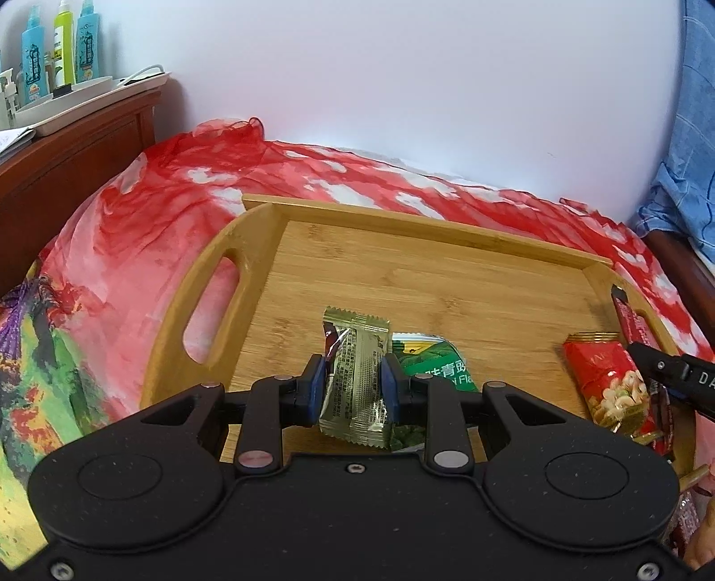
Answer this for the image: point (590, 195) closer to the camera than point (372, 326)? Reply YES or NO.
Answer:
NO.
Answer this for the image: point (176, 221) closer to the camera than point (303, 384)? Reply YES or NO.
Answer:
NO.
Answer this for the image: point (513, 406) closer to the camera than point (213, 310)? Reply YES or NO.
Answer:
YES.
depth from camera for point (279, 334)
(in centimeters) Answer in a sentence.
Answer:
The distance from the camera to point (279, 334) is 18.9 centimetres.
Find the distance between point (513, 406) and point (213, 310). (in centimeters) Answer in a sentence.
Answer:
Measured in 3D, the distance from point (513, 406) to point (213, 310) is 16.8 centimetres.
